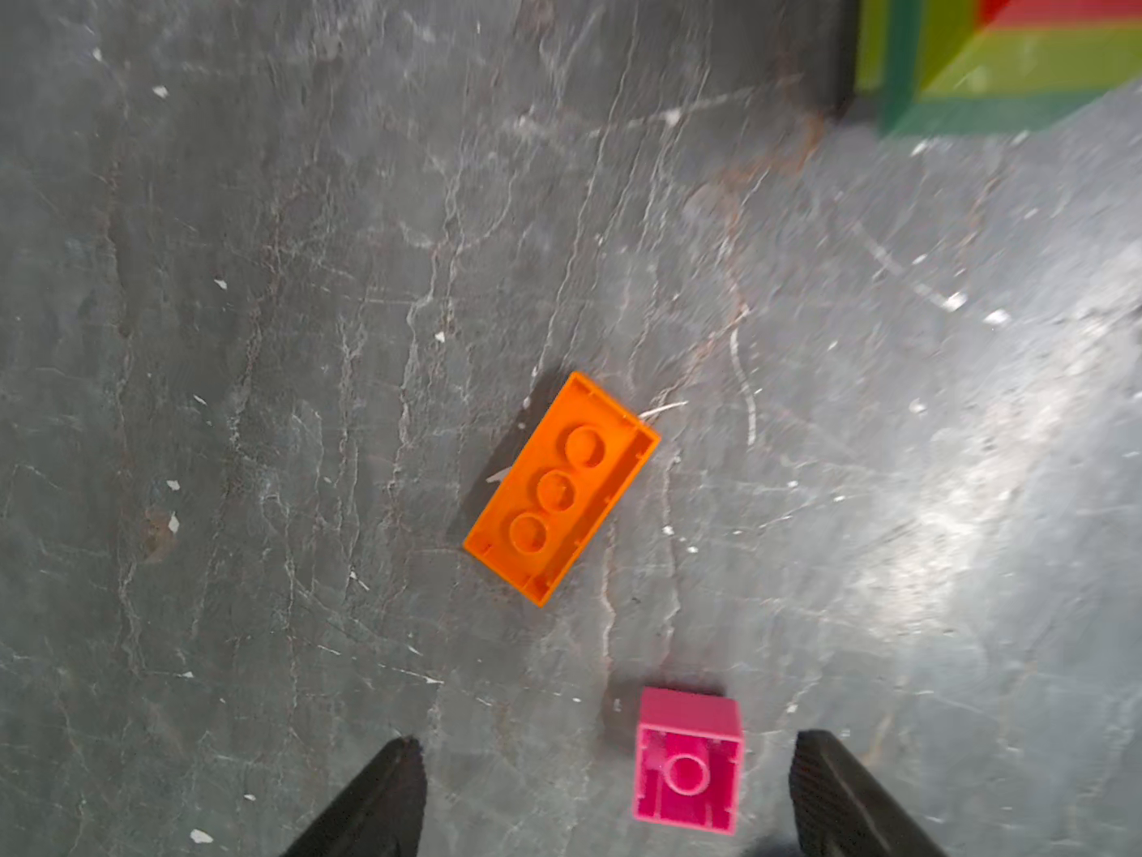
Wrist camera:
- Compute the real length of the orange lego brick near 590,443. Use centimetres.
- 6.3 centimeters
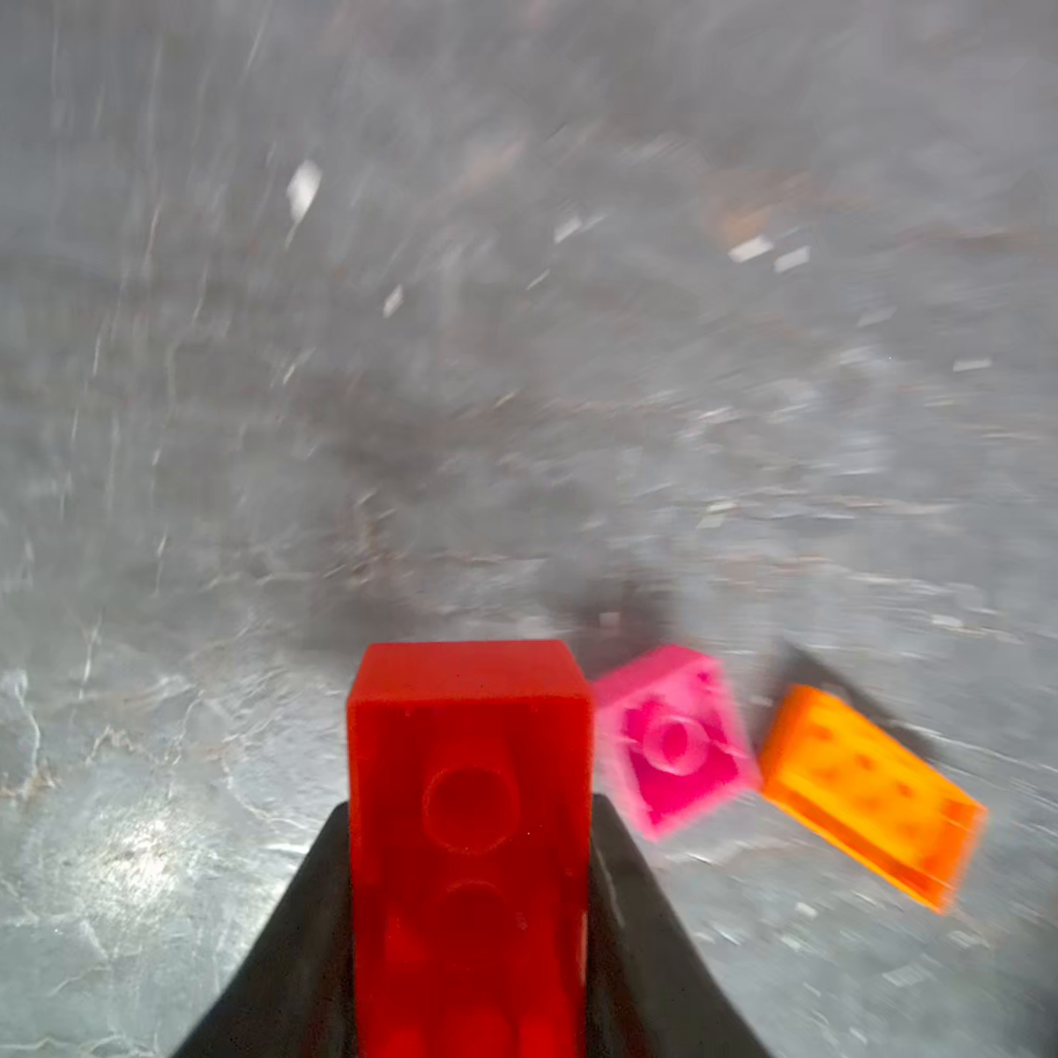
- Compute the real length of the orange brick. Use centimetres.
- 6.6 centimeters
